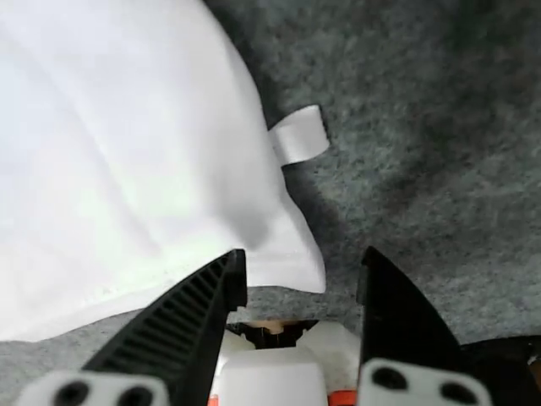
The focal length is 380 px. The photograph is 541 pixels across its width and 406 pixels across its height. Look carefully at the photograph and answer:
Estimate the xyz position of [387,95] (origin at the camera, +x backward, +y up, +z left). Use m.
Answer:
(-0.104, 0.028, -0.034)

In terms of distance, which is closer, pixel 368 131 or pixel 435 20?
pixel 435 20

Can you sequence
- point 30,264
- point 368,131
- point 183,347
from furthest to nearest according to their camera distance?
1. point 30,264
2. point 368,131
3. point 183,347

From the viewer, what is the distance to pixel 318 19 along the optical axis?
0.291 ft

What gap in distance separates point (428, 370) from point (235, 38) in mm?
83

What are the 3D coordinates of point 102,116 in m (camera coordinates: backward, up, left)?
(-0.103, 0.022, 0.042)

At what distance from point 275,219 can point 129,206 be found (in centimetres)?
4.9

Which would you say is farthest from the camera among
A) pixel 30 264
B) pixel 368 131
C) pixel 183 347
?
pixel 30 264

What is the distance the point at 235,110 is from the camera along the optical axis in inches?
4.08

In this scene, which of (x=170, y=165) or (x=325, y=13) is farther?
(x=170, y=165)

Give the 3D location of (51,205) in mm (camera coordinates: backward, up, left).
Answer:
(-124, -2, 67)

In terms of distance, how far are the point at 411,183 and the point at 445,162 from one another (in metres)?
0.012

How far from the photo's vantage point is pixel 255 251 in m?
0.145

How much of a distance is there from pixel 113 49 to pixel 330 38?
51 mm

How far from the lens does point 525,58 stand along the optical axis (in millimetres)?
99

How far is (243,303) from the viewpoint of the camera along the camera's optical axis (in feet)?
0.407

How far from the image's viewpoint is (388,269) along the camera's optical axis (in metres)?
0.113

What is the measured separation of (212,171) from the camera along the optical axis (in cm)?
11.7

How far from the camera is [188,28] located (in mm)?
88

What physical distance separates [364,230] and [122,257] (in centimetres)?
9.1

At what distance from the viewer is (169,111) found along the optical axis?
10.3cm

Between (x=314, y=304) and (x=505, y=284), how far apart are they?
0.086 metres

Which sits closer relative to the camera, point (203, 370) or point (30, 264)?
point (203, 370)
